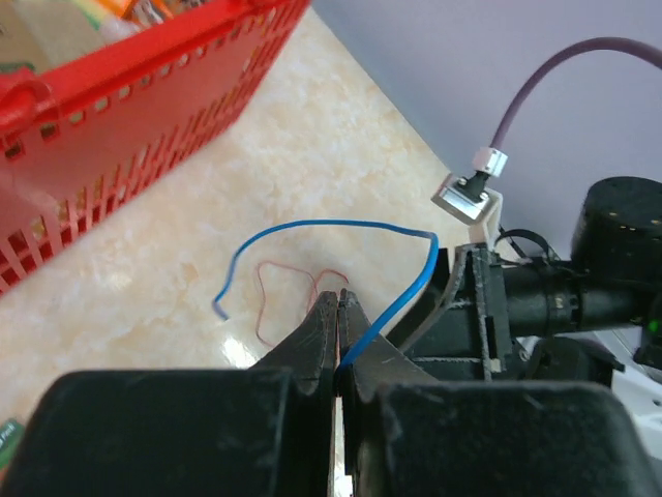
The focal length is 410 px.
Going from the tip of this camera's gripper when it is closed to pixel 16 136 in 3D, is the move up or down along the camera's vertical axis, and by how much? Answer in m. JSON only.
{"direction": "up", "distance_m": 0.066}

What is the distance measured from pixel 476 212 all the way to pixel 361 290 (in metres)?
0.198

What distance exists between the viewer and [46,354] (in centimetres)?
31.9

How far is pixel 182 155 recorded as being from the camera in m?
0.409

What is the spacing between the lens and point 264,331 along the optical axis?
0.407m

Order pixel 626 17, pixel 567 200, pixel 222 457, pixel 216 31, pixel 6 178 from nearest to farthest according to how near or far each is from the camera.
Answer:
pixel 222 457 → pixel 6 178 → pixel 216 31 → pixel 626 17 → pixel 567 200

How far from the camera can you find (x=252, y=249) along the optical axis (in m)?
0.437

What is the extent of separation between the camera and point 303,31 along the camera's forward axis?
2.035 feet

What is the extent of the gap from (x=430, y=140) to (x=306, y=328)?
67.1cm

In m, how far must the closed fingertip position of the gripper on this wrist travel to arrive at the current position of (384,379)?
0.076

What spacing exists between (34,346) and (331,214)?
32.3cm

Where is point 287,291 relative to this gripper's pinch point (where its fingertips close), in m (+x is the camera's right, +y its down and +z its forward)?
(-0.054, 0.026, 0.287)

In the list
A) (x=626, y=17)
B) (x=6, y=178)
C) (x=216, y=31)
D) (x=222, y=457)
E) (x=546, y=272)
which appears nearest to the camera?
(x=222, y=457)

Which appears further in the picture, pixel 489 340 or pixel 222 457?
pixel 489 340

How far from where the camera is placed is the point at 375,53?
698mm

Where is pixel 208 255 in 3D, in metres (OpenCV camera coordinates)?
(-0.131, 0.006, 0.412)

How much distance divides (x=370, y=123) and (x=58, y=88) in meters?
0.490

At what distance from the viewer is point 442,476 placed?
0.095 ft

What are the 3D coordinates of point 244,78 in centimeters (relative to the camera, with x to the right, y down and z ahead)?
(-8.5, -15.7, 37.1)

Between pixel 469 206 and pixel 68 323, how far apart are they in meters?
0.342

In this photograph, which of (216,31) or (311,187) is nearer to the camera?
(216,31)

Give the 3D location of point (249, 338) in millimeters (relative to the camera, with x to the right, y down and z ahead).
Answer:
(-85, 87, 398)

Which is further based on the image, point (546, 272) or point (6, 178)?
point (546, 272)

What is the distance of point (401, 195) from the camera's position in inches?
22.63

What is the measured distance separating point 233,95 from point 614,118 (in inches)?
19.26

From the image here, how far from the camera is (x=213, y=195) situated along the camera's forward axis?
0.441 m

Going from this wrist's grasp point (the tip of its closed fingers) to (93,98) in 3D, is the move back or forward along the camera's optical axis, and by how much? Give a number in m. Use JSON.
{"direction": "forward", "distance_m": 0.032}
